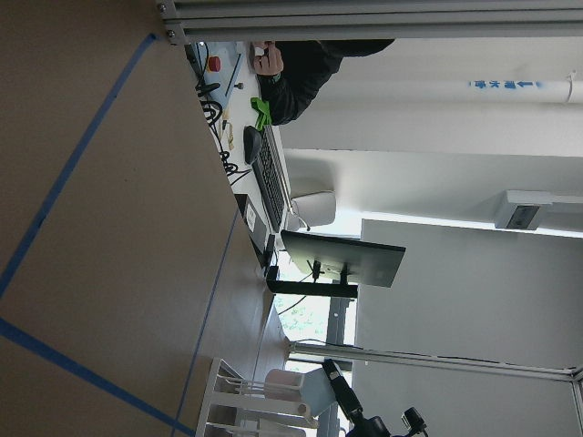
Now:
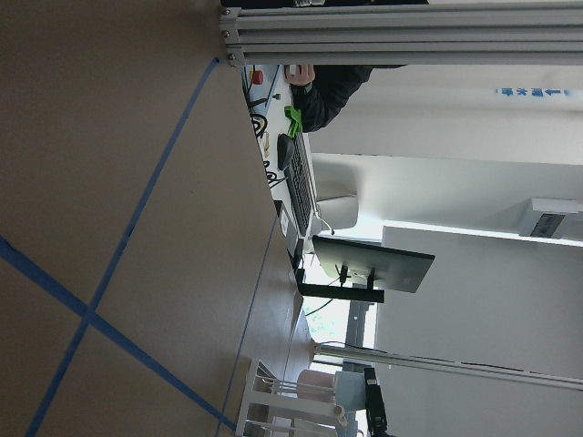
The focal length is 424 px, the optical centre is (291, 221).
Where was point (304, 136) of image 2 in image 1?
[274, 129]
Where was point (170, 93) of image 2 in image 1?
[91, 68]
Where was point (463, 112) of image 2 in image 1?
[437, 105]
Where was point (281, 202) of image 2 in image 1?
[246, 196]
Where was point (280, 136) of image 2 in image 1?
[246, 128]
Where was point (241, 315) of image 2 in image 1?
[197, 314]
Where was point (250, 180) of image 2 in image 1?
[202, 170]
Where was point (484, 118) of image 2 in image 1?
[458, 111]
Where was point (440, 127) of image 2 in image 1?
[415, 121]
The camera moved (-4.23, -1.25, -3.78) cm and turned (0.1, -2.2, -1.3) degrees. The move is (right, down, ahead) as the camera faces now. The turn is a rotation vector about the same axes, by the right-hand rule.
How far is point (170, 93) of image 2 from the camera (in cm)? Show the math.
Same point in image 1: (91, 68)
Lens distortion: small
Without the rotation = (91, 68) rotated by (-0.1, 2.2, 1.3) degrees = (114, 67)
Disparity in x = 114 - 170 = -56 px
Pixels from centre = 114 - 291 = -177 px
Depth = (focal length * move right - pixels from centre * move ahead) / disparity = (424 * (-4.23) - (-177) * (-3.78)) / (-56) = (-1793.52 - 669.06) / (-56) = -2462.58 / (-56) = 44.0 cm
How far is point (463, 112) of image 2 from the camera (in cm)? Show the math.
Same point in image 1: (437, 105)
Lens distortion: small
Without the rotation = (437, 105) rotated by (-0.1, 2.2, 1.3) degrees = (458, 108)
Disparity in x = 458 - 463 = -5 px, too small to triangulate
Depth by eye ≈ 248.7 cm
